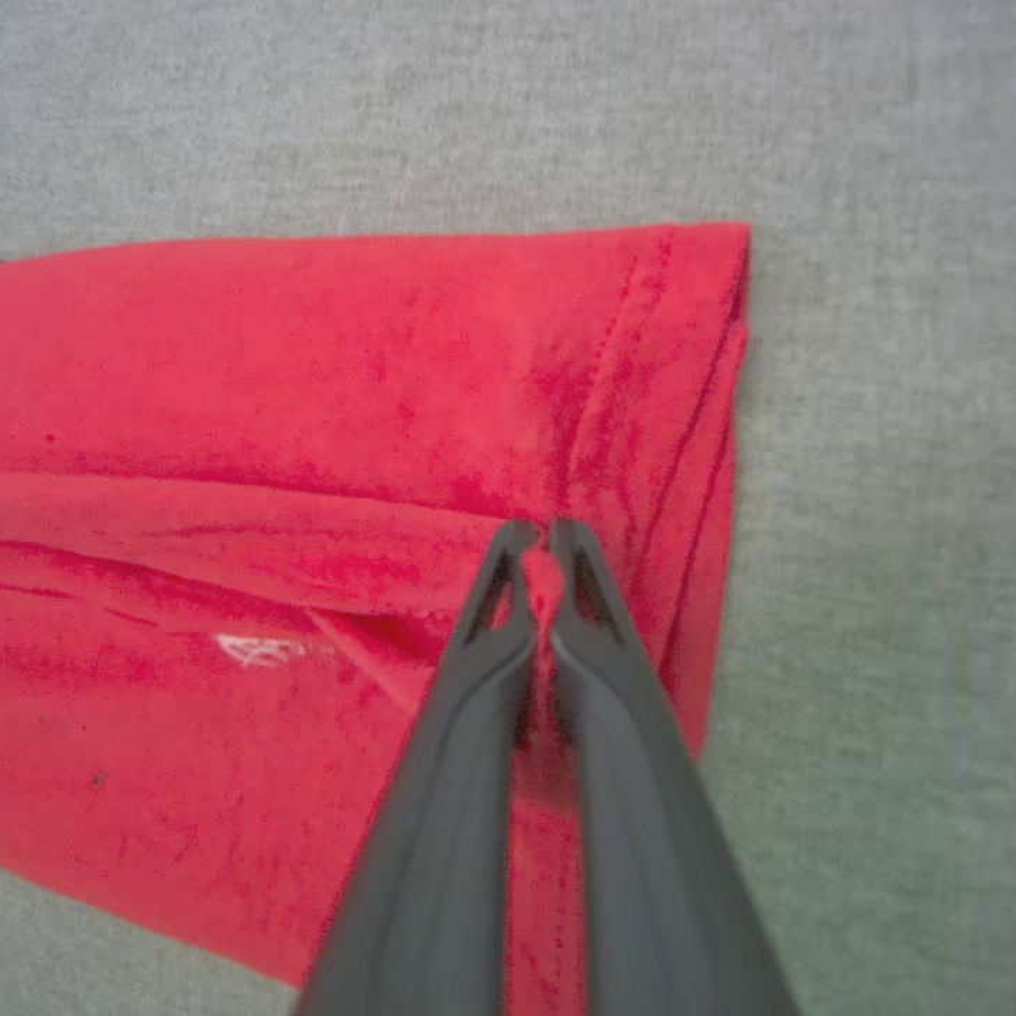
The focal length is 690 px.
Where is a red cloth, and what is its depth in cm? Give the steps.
Position in the image: (76, 498)
Edges: (185, 939), (190, 241)
Size in the image = sqrt((190 - 185)^2 + (939 - 241)^2) = 698 px
Physical size ≈ 14.3 cm
Depth = focal length * physical size / size in the image = 690 * 14.3 / 698 = 14.1 cm
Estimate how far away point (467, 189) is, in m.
0.143
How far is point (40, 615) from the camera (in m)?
0.149
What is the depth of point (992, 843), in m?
0.105
